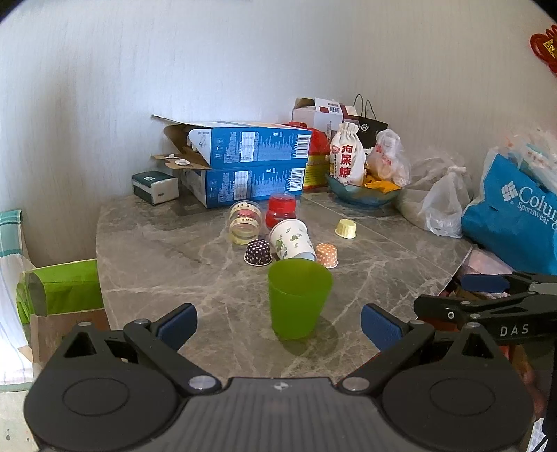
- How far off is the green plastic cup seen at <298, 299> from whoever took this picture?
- 0.265 metres
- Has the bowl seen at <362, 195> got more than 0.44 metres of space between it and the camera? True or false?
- true
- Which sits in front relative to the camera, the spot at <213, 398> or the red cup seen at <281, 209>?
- the spot at <213, 398>
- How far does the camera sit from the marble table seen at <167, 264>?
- 0.417 metres
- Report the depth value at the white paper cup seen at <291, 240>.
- 0.413 metres
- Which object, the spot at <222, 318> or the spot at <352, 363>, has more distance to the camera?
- the spot at <222, 318>
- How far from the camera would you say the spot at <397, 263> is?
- 0.483 metres
